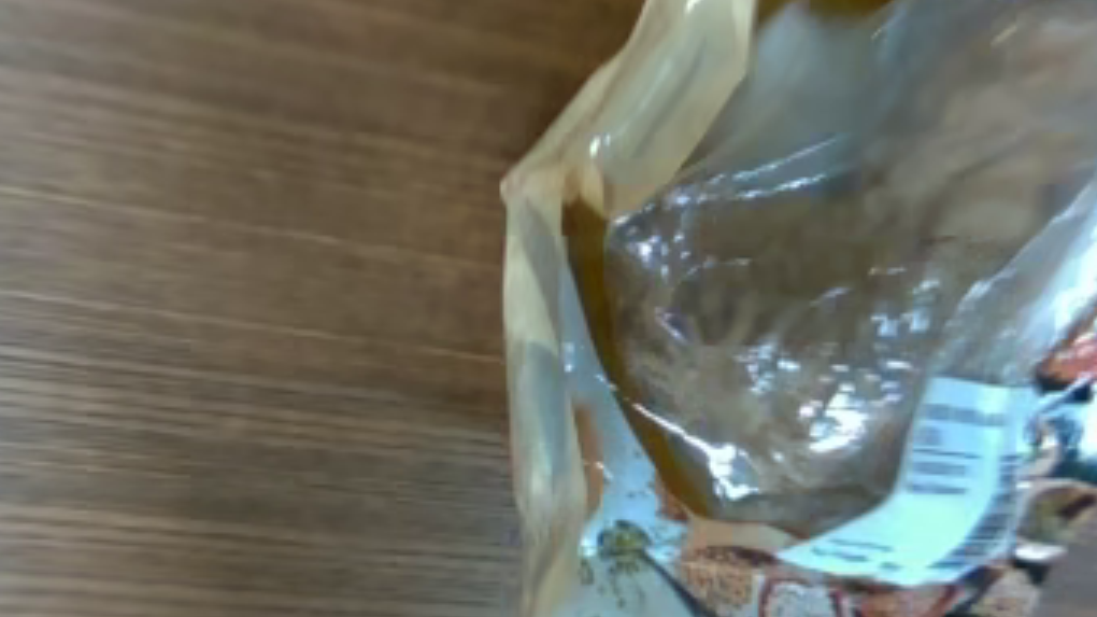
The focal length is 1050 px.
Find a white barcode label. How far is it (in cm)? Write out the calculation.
Pixel: (937, 528)
Edge pixels: (870, 578), (1028, 395)
Size in the image = √((1028 − 870)² + (578 − 395)²) = 242 px
True size ≈ 3.8 cm
Depth = focal length × true size ÷ size in the image = 1050 × 3.8 ÷ 242 = 16.5 cm
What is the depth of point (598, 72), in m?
0.157
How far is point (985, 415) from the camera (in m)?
0.162
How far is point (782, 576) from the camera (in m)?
0.165
